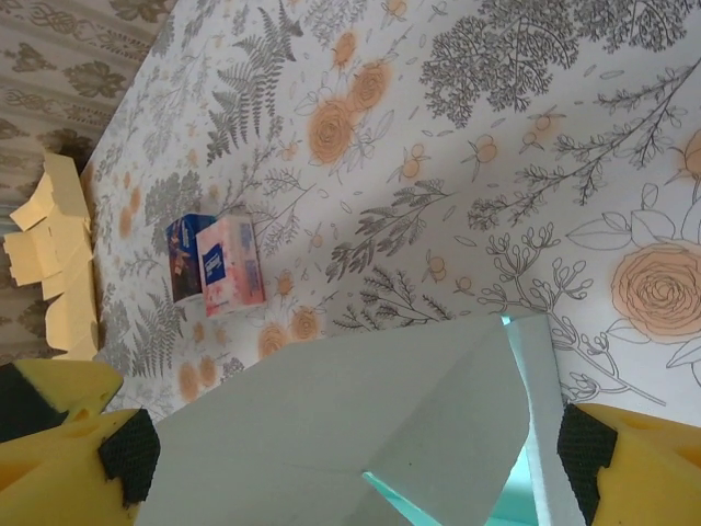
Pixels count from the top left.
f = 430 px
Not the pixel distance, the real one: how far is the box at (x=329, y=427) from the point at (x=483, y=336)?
6.5 centimetres
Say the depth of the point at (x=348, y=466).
10.5 centimetres
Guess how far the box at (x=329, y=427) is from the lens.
13.0 centimetres
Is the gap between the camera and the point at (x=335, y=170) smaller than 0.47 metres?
yes
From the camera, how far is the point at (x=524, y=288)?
21.2 centimetres
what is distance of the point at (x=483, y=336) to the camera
15.6 centimetres
